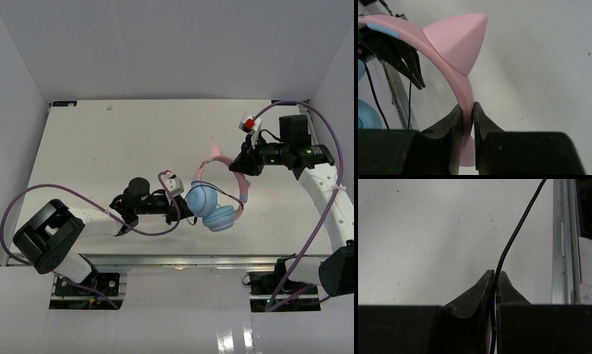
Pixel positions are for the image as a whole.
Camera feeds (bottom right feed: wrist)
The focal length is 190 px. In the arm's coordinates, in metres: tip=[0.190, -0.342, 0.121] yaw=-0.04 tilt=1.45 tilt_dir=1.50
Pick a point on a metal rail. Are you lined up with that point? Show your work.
Metal rail: pixel (564, 232)
Spot straight below the gripper: (477, 312)
Gap right in the picture ≈ 0.143 m
Gap up in the picture ≈ 0.150 m
Picture right, in the arm's axes = (cos(yaw), sin(yaw)) = (cos(-0.04), sin(-0.04)) = (0.999, -0.040)
Picture up, in the arm's axes = (-sin(yaw), cos(yaw)) = (0.040, 0.999)
Move = gap right * picture right + gap up * picture up = 0.143 * (0.999, -0.040) + 0.150 * (0.040, 0.999) = (0.149, 0.144) m
Target = tip + move = (0.190, -0.342) + (0.149, 0.144) = (0.339, -0.198) m
Distance to move = sqrt(0.149^2 + 0.144^2) = 0.207 m
Lined up (within 0.02 m)? 0.207 >= 0.02, so no
